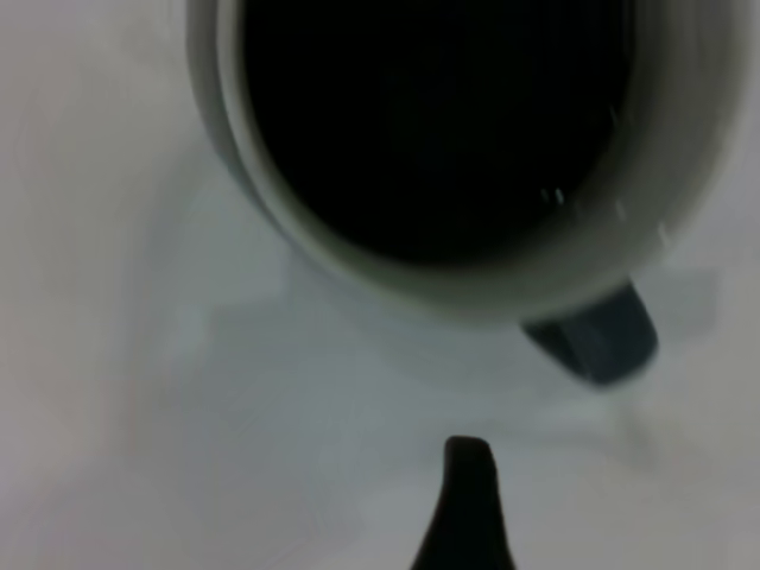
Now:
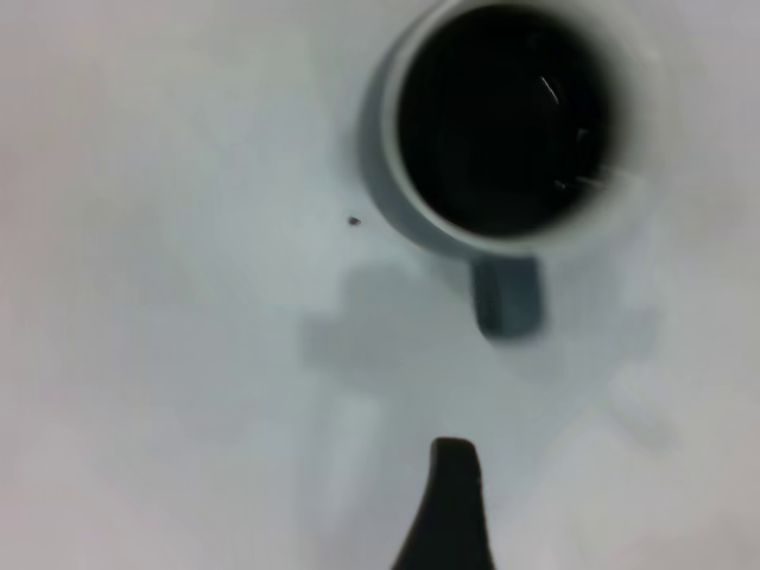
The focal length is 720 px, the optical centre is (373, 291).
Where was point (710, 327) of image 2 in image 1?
out of view
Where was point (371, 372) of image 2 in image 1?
out of view
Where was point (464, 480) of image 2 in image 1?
on the gripper
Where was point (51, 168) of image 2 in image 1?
out of view
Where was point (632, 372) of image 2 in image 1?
out of view
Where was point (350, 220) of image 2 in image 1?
out of view
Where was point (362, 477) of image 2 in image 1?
out of view
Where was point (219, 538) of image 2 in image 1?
out of view
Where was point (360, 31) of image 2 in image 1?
out of view
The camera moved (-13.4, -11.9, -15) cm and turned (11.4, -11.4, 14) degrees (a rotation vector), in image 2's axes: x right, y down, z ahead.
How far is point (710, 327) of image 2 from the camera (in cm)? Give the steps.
In image 1: out of view, so can't triangulate
Estimated depth ~ 35.2 cm
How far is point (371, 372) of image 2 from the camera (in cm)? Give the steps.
In image 1: out of view, so can't triangulate
Estimated depth ~ 34.6 cm
